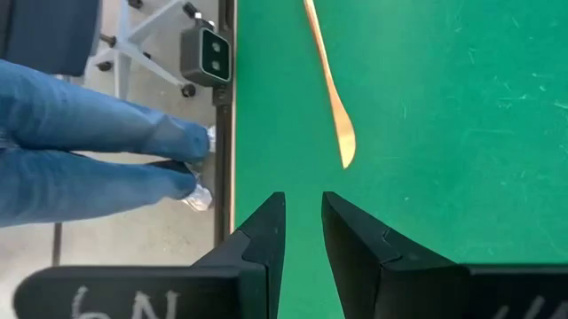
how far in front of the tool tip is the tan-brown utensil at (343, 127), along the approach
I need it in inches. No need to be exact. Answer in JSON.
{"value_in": 6}
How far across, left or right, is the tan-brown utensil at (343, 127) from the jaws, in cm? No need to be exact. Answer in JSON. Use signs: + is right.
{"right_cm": 4}
